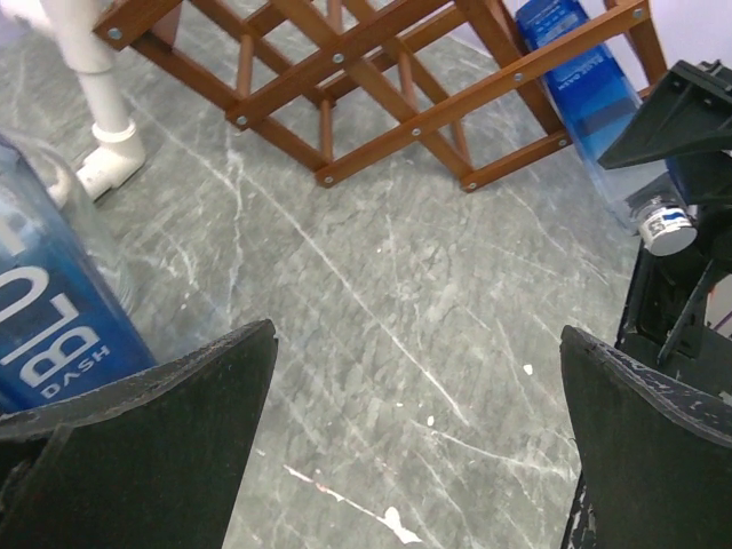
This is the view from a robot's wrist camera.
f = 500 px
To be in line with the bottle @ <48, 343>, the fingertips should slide 15.1 cm left.
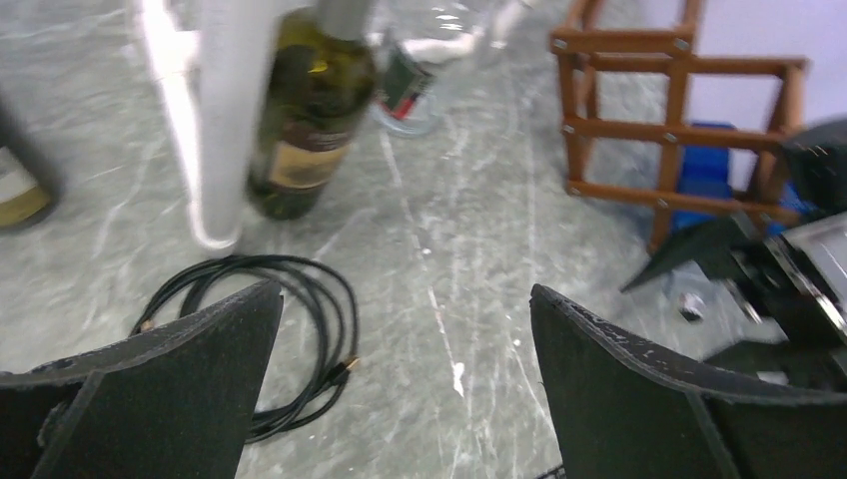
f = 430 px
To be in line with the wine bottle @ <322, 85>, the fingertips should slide 5.2 cm left.
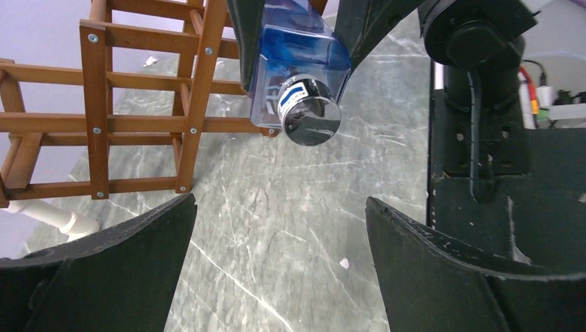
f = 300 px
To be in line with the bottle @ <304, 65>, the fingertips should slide 1.2 cm right.
